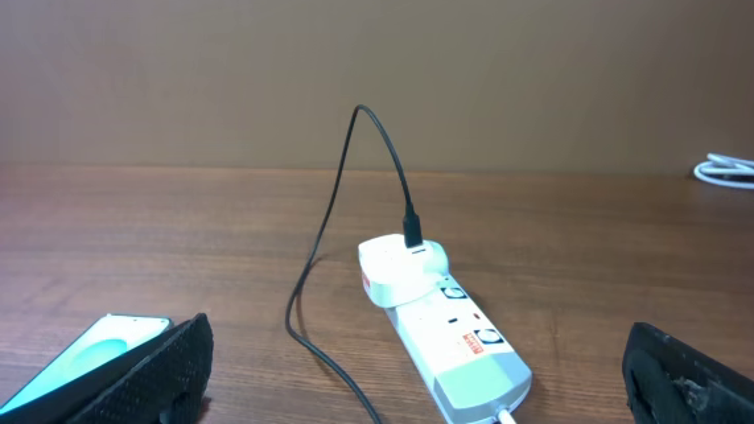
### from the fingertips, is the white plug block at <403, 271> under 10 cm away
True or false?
false

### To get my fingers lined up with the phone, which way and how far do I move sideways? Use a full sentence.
With respect to the gripper tips, the lateral displacement of the phone is 24.6 cm to the left.

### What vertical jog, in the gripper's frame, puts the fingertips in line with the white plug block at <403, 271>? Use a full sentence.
The gripper's vertical error to the white plug block at <403, 271>, expressed in its own frame, is 13.0 cm down.

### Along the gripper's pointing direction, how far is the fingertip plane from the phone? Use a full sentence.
Along where the gripper points, the separation between its tips and the phone is 19.2 cm.

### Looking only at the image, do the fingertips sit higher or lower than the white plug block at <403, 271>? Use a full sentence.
The fingertips are lower in the image.

